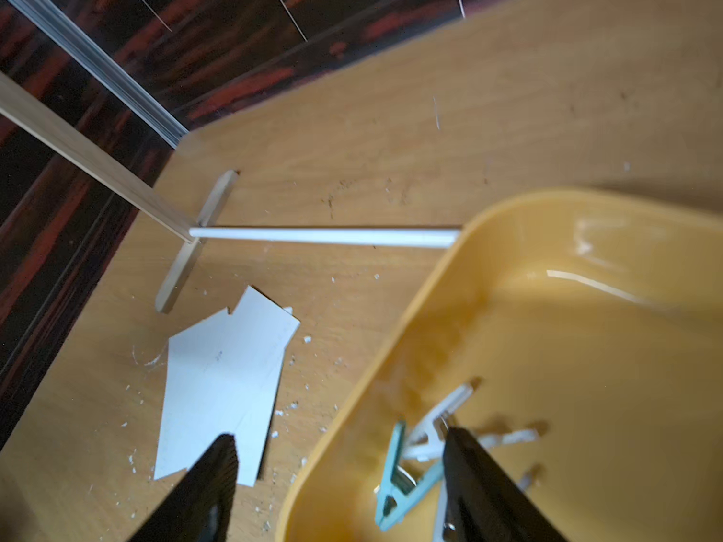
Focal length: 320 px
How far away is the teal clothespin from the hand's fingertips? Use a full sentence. The teal clothespin sits 118 mm from the gripper's fingertips.
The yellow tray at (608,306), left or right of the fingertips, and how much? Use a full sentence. The sideways correction needed to align the end effector with the yellow tray is 153 mm to the right.
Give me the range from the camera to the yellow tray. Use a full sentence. Measured from the camera, the yellow tray is 182 mm away.
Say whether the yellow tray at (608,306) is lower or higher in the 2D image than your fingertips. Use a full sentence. The yellow tray at (608,306) is higher in the 2D image.
